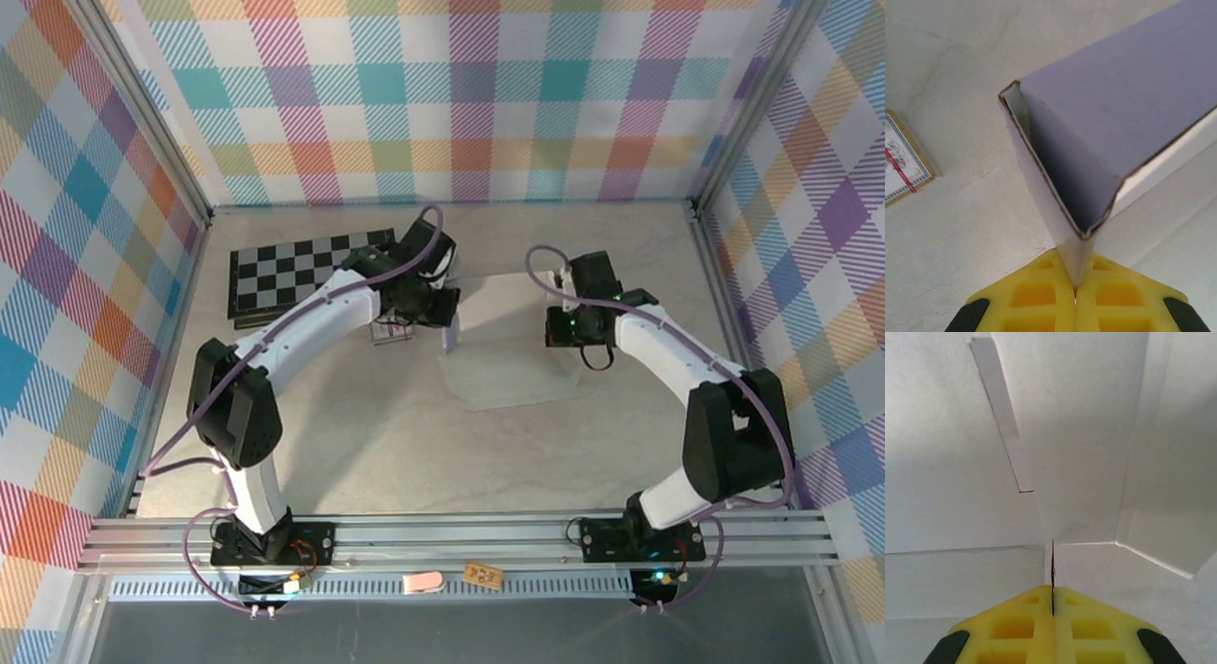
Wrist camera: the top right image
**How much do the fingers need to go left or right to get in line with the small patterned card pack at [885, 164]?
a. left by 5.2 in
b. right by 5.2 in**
a.

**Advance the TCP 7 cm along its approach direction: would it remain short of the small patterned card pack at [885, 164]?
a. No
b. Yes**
b.

